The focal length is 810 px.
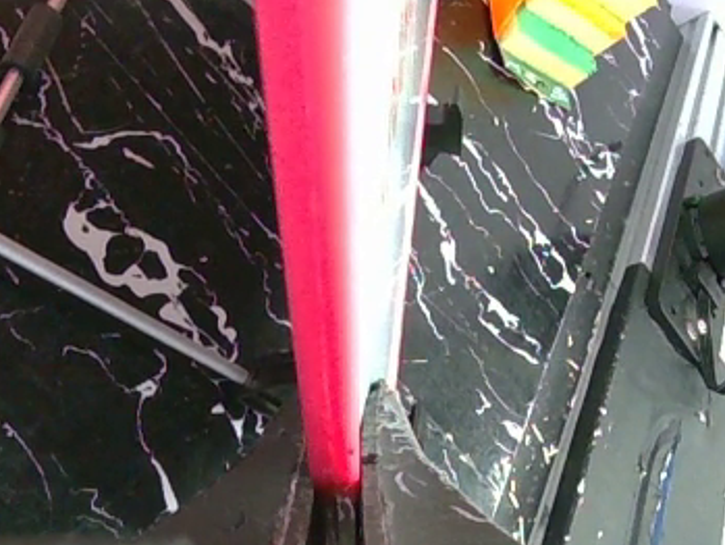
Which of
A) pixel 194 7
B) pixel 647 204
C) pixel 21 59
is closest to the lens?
pixel 21 59

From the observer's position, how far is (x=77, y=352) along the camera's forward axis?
0.757 feet

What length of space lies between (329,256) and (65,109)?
0.695ft

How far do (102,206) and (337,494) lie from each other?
176mm

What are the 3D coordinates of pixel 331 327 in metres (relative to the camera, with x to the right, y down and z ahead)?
(-0.003, 0.005, 0.078)

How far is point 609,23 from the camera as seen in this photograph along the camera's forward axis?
1.519ft

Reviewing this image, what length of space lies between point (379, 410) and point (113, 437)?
0.425 ft

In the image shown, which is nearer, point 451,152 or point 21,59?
point 21,59

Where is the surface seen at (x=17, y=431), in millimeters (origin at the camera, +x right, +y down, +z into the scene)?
(-92, 42, 212)

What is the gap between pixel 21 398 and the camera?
216 millimetres

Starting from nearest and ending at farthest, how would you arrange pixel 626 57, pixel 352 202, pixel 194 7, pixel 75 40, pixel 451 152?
pixel 352 202 < pixel 75 40 < pixel 194 7 < pixel 451 152 < pixel 626 57

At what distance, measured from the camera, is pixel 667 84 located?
63.9cm

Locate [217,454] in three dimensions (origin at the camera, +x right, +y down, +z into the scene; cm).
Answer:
(-4.6, 5.7, 25.1)

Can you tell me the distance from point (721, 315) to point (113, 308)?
1.393ft

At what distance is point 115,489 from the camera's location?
0.225 metres

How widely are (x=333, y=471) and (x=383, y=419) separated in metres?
0.028

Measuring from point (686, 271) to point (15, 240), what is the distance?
1.365 ft

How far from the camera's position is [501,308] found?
0.384 meters

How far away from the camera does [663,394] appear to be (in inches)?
18.04

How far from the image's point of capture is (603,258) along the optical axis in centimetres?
47.3

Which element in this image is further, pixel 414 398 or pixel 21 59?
pixel 414 398

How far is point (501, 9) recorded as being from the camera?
458 mm

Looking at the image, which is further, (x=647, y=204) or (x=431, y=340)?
(x=647, y=204)
